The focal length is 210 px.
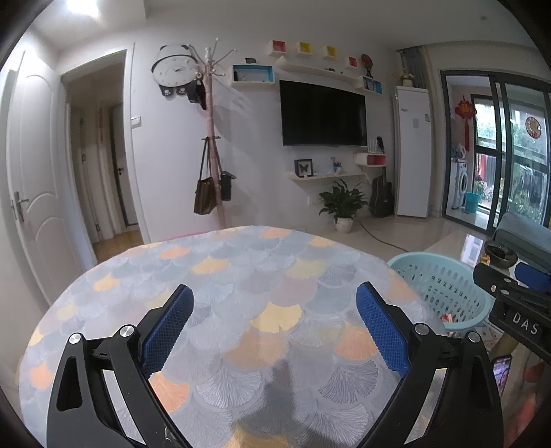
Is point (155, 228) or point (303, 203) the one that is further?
point (303, 203)

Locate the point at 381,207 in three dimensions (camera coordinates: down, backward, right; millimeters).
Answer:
(-270, -2473, 1344)

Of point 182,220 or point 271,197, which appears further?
point 271,197

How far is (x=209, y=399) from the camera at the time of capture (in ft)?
0.42

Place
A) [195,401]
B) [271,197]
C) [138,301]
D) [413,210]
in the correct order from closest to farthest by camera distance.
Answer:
1. [195,401]
2. [138,301]
3. [271,197]
4. [413,210]

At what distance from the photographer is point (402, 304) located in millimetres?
206

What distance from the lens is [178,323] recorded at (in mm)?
83

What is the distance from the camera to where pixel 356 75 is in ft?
6.07

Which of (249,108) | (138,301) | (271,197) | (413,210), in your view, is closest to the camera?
(138,301)

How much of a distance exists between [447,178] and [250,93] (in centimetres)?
281.8

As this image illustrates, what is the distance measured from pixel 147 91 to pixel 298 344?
190.9 centimetres

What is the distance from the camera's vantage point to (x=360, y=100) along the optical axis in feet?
6.29

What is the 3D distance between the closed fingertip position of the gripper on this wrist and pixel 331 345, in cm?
10.4

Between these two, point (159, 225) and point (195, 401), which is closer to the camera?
point (195, 401)

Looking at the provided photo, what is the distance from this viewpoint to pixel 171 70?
1200mm

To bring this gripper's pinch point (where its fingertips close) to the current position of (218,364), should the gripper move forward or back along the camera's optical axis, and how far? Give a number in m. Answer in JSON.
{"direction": "forward", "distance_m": 0.032}

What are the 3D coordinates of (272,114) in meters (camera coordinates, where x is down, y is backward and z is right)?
(-1.007, -1.694, -0.025)

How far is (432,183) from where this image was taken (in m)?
2.26

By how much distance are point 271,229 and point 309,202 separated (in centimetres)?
176.3

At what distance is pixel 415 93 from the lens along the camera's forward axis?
1.77m

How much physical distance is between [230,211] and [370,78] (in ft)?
7.43

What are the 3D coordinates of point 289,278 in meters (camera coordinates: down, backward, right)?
(0.066, -0.276, 0.019)

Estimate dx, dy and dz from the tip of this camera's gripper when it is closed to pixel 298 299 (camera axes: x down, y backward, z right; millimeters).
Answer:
(49, -111, 27)

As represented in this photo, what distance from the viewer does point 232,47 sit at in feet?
4.32

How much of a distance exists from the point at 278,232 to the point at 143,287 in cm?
26.3

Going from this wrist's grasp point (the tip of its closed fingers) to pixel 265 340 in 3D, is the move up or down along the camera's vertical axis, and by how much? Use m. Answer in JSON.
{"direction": "down", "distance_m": 0.076}

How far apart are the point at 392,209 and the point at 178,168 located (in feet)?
8.42
